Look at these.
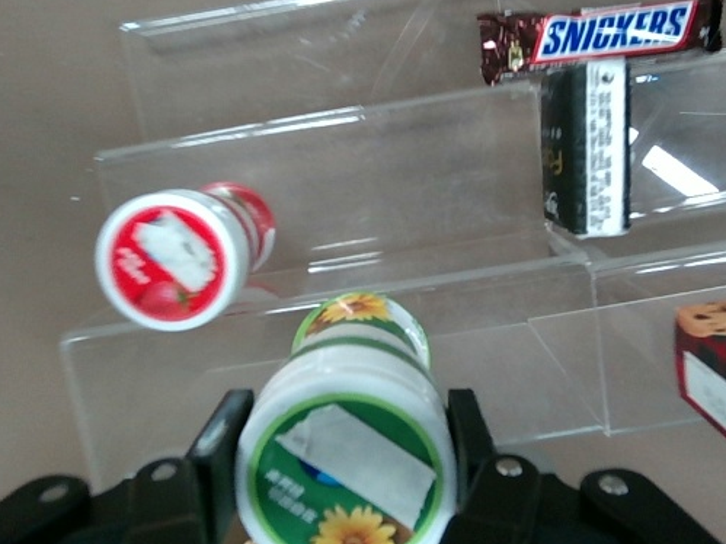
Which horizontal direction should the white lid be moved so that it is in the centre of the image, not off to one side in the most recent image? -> Right.
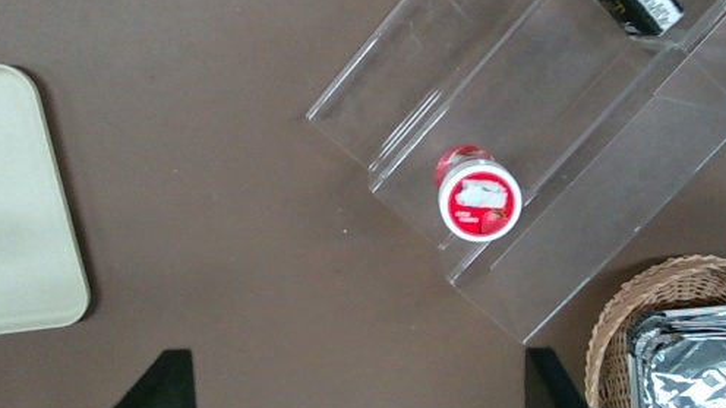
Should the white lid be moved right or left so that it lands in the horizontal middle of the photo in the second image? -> Left.
